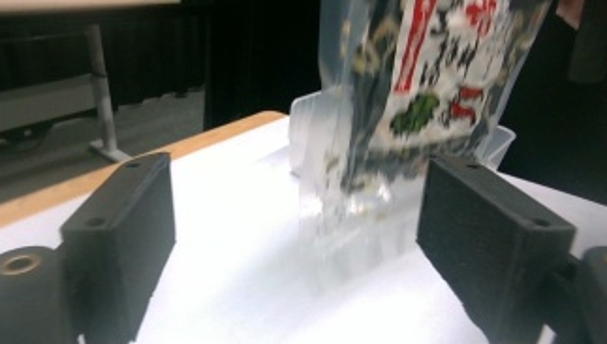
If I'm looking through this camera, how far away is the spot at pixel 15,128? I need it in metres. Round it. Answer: Approximately 1.85 m.
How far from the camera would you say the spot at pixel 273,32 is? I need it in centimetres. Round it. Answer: Approximately 140 cm.
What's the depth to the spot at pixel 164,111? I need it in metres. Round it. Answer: Approximately 2.48 m.
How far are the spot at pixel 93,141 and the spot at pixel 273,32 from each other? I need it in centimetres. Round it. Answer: Approximately 110 cm.
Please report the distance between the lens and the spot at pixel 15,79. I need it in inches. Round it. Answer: Approximately 67 in.
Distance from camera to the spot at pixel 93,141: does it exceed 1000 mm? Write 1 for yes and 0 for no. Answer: 1
